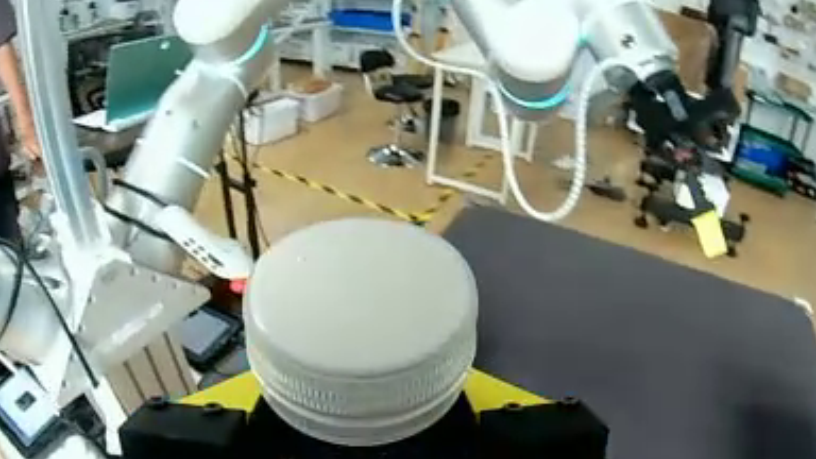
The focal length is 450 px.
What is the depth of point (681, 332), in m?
0.498
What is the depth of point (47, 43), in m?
0.333
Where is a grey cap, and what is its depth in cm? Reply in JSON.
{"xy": [362, 304], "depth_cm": 8.6}
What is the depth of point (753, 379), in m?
0.408
